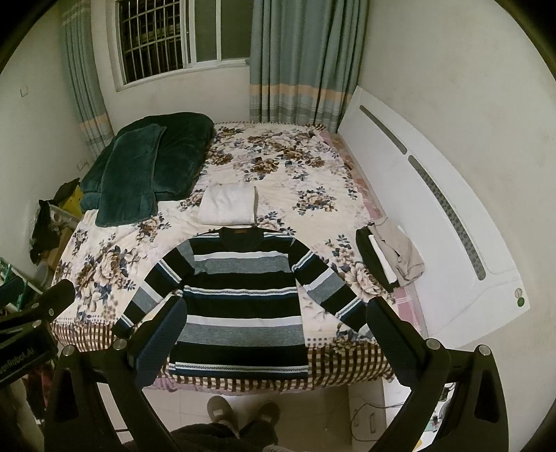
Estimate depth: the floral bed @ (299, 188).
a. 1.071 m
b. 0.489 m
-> a
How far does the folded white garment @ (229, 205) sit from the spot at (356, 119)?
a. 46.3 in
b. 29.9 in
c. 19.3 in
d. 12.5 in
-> a
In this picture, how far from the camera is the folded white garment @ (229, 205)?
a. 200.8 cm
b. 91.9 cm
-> b
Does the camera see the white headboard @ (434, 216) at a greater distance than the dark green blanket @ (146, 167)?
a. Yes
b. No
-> b
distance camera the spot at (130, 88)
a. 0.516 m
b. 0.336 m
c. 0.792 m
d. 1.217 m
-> d
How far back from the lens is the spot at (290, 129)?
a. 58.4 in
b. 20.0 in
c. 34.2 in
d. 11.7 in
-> a
